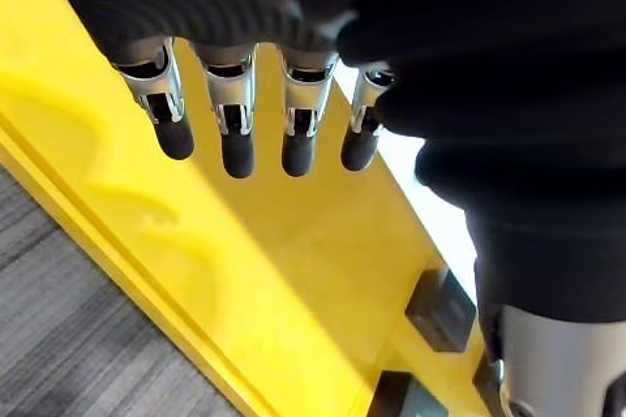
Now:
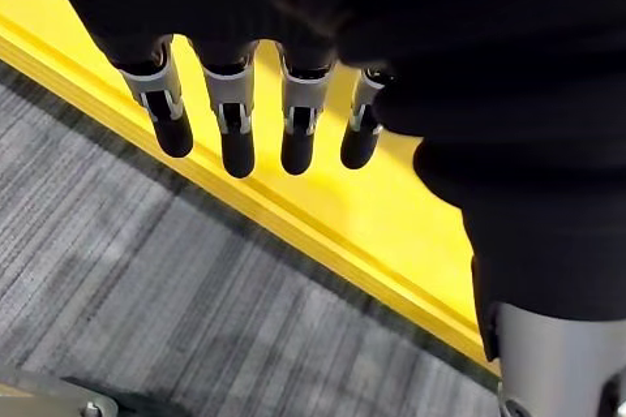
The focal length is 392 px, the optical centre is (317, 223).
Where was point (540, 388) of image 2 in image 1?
on the gripper
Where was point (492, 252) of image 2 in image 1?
on the gripper
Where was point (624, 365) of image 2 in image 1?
on the gripper
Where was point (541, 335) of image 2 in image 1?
on the gripper
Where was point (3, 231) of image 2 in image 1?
out of view
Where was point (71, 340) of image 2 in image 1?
out of view
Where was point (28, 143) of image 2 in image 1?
out of view
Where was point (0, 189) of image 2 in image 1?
out of view
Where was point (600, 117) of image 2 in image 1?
on the gripper
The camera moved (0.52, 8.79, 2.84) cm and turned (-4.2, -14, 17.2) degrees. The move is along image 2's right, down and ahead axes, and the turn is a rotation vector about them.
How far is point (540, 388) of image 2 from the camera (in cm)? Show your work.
In image 1: it moves with the camera, so can't triangulate
Depth: about 10.2 cm
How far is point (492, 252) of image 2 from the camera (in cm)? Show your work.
In image 1: it moves with the camera, so can't triangulate
Depth: about 7.9 cm
